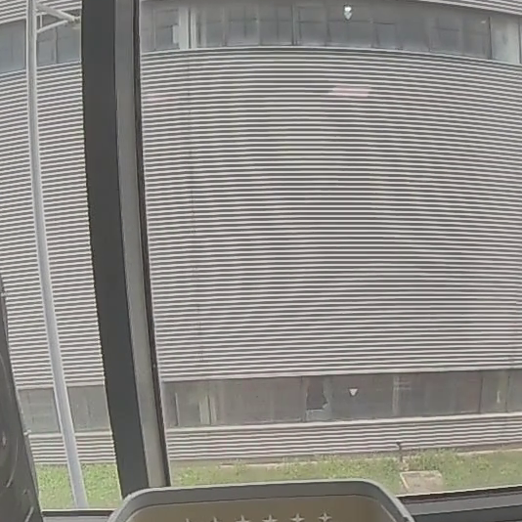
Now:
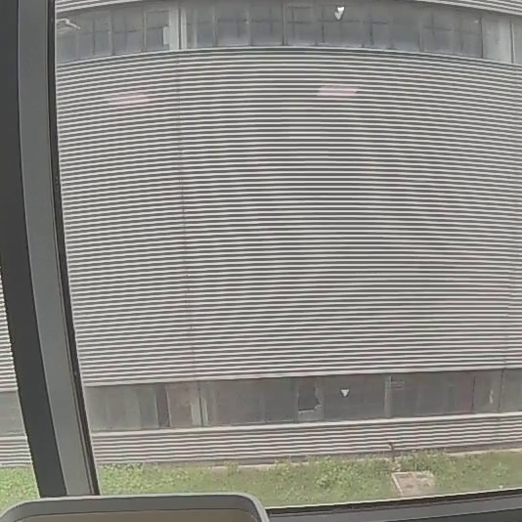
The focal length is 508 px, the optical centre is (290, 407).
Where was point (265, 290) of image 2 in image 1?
[346, 286]
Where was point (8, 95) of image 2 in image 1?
[103, 83]
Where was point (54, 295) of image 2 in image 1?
[139, 287]
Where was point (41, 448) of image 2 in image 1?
[124, 441]
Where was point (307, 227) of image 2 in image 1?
[388, 226]
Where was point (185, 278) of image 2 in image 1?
[268, 272]
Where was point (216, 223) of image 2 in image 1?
[301, 219]
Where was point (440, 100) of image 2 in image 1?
[512, 108]
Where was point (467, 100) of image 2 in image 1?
out of view
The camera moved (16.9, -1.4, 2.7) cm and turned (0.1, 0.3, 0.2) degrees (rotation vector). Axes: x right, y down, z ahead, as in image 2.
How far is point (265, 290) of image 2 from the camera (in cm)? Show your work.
Match in image 1: (346, 286)
Lens distortion: small
Without the rotation = (346, 286) rotated by (-0.1, -0.3, -0.2) degrees = (343, 287)
Shift in x = 343 - 265 = 78 px
Pixels from centre = 343 - 290 = 53 px
Depth = (focal length * move right - pixels from centre * move ahead) / shift = (508 * 16.9 - 53 * 2.7) / 78 = (8585.2 - 143.1) / 78 = 8442.1 / 78 = 108.2 cm
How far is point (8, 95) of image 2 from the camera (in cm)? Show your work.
Match in image 1: (103, 83)
Lens distortion: too large to triangulate
Estimated depth: about 76.0 cm
